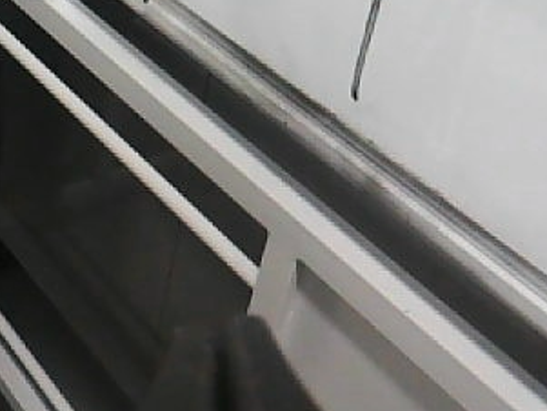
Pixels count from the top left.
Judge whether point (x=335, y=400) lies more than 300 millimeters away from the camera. yes
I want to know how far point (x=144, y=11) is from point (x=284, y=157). Looks like 108 millimeters.
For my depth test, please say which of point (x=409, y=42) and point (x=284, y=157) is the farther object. Probably point (x=284, y=157).
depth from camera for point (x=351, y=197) I'd estimate 375 millimeters.
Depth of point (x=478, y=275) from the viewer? It's 332 millimeters away.
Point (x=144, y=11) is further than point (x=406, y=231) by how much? It's 82 millimeters farther away.
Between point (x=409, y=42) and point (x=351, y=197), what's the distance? Approximately 77 millimeters.
